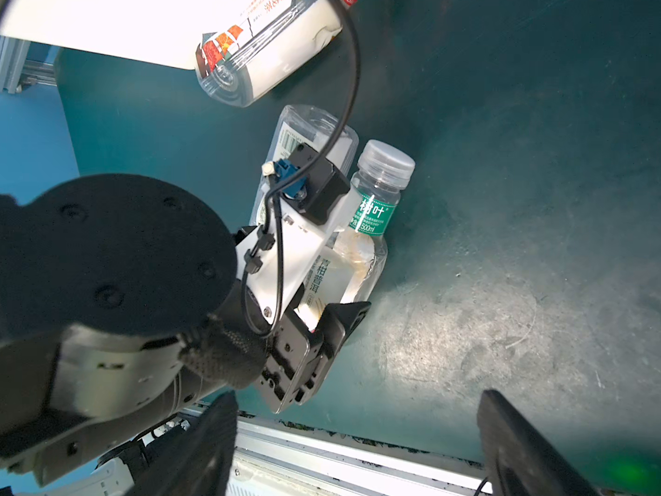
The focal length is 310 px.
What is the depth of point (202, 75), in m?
0.280
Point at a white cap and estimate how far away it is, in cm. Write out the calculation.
Pixel: (385, 163)
Opposite edges: (361, 153), (411, 175)
Size in pixels = sqrt((411 - 361)^2 + (175 - 153)^2) = 55 px
Actual size ≈ 3.9 cm
Depth = focal length * actual size / size in pixels = 310 * 3.9 / 55 = 22.0 cm
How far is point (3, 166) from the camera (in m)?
0.644
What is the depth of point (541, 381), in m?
0.224
